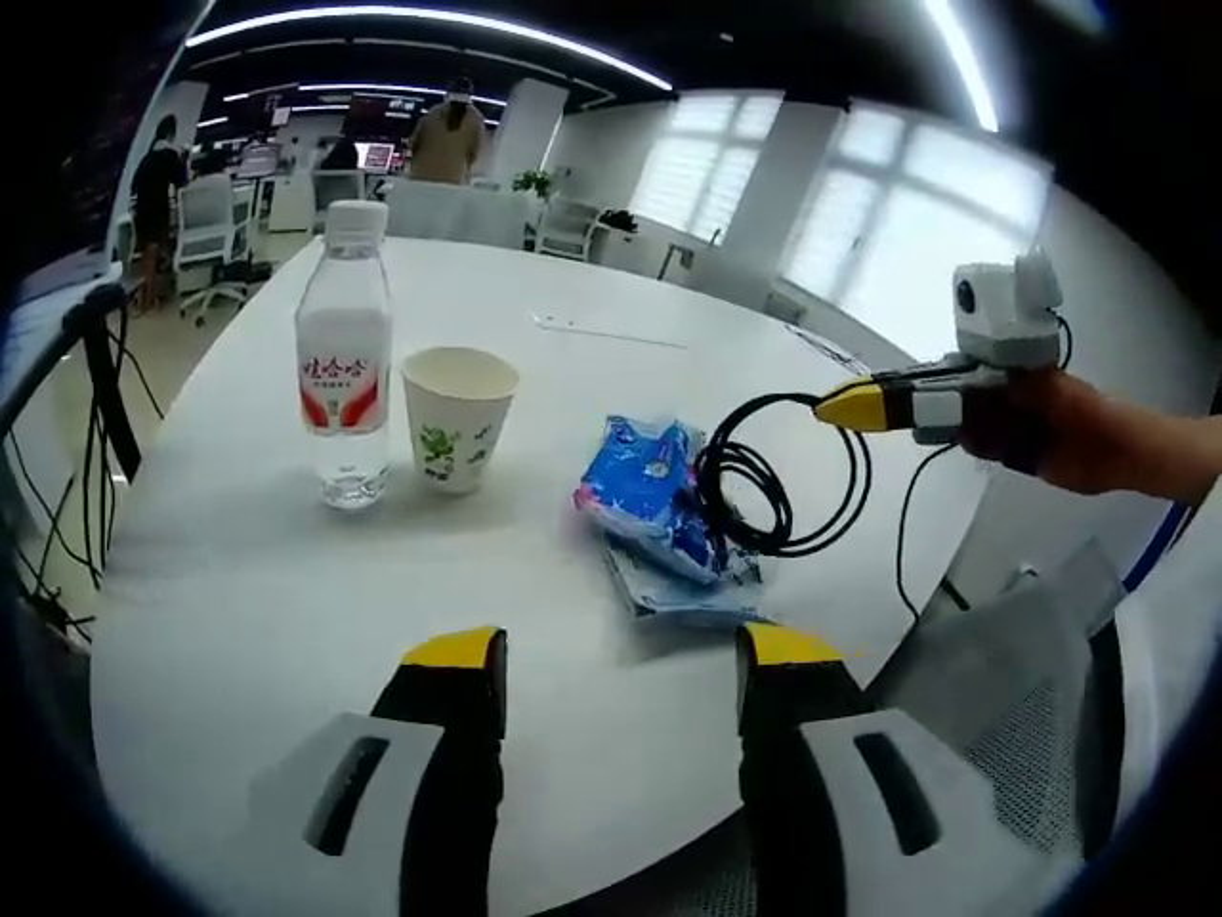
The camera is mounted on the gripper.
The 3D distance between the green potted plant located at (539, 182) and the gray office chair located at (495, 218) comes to 264.2 centimetres.
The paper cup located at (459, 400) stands 8.0 centimetres high.
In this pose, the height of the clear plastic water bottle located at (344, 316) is 17.0 centimetres.
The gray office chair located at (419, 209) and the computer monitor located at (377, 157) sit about 246.0 centimetres from each other.
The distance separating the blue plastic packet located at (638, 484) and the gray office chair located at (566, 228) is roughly 349.1 centimetres.
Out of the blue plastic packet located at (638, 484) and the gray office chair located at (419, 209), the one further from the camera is the gray office chair.
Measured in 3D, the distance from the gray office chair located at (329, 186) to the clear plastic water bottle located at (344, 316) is 273.4 centimetres.
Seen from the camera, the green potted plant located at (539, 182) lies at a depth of 298.0 centimetres.
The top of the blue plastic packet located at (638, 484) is 5.0 centimetres above the tabletop.
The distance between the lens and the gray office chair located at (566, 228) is 308.6 centimetres.
